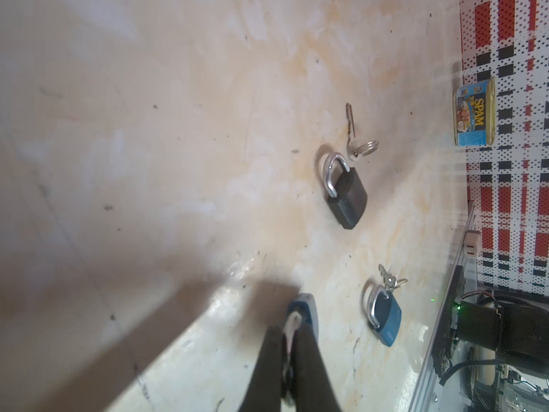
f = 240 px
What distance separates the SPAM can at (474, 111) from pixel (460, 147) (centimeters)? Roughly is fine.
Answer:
9 cm
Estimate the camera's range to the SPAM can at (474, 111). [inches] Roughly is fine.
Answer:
15 in
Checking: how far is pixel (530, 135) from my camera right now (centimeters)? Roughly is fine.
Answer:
46 cm
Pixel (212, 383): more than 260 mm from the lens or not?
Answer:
No
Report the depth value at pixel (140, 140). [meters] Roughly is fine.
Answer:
0.09 m
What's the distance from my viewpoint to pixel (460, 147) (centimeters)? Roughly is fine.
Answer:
45 cm
